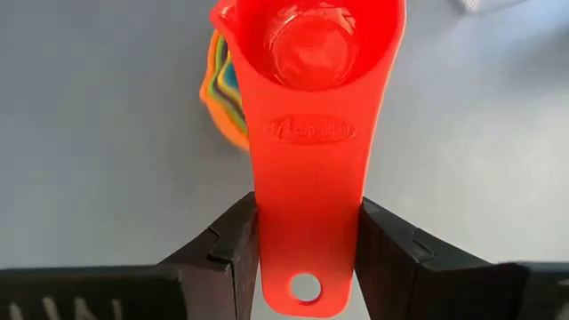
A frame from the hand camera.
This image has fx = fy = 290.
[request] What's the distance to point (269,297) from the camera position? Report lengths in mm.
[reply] 100
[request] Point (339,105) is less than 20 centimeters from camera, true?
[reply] yes
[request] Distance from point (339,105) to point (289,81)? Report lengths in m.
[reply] 0.022
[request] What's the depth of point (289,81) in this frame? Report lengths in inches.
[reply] 3.7
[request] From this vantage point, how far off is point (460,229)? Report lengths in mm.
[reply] 255
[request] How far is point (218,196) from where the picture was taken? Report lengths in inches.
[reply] 7.0
